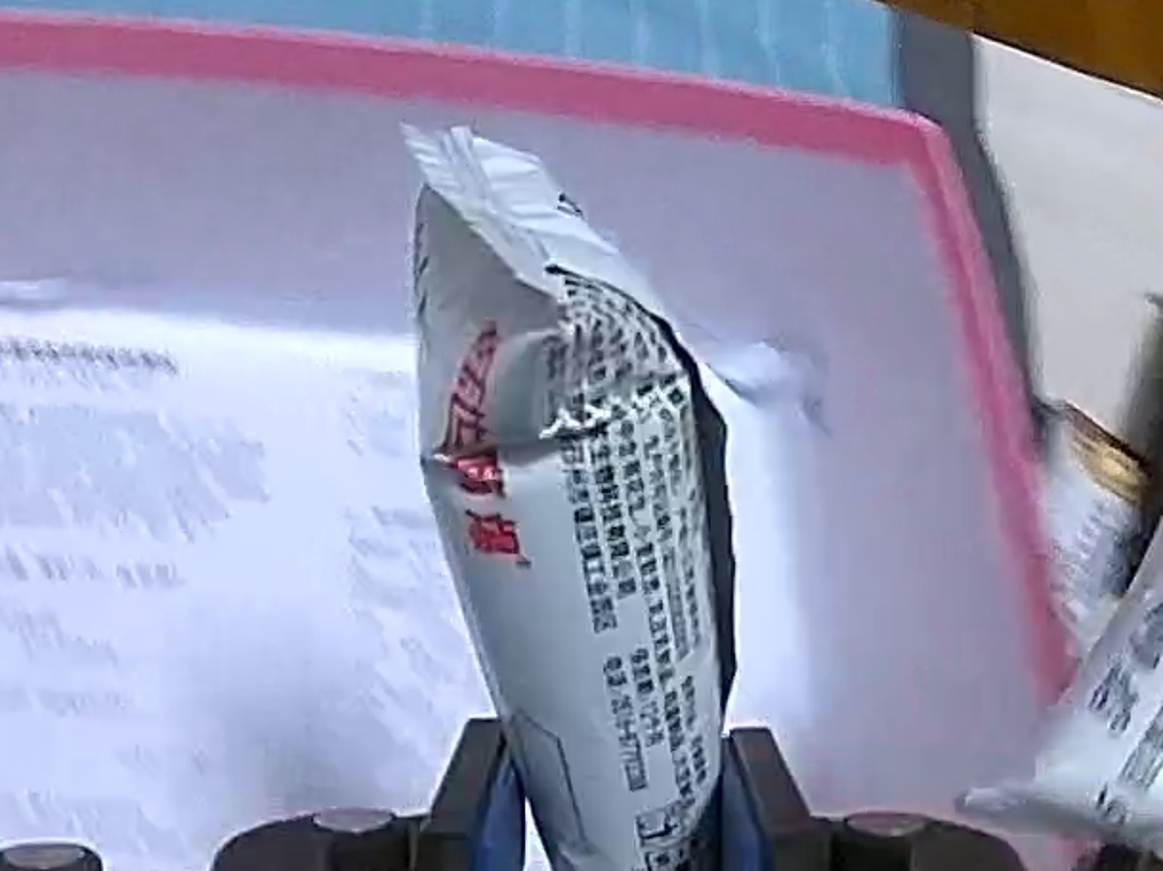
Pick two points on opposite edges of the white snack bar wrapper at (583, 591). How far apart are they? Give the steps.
True size ~ 2.4 cm
Edges: (460, 598), (725, 584)
Size in the image = sqrt((725 - 460)**2 + (598 - 584)**2) = 265 px
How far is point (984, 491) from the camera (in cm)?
28.8
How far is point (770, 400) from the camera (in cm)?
38.9
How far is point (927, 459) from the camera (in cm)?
31.4
